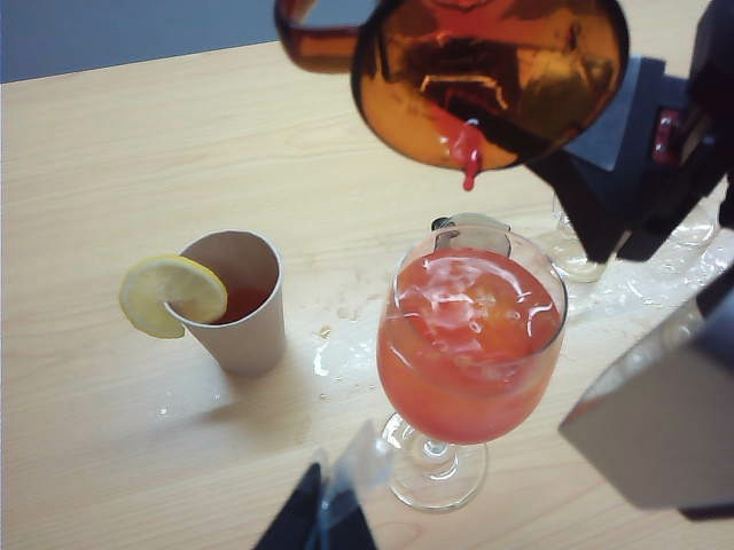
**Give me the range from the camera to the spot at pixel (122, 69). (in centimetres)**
61.7 centimetres

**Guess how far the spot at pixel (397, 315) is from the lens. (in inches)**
7.8 inches

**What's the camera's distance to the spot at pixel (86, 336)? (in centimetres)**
41.0 centimetres

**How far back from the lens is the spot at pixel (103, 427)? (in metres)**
0.368 metres

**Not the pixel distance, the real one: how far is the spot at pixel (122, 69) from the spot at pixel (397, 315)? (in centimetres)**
58.1 centimetres

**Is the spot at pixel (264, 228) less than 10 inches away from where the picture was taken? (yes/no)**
no

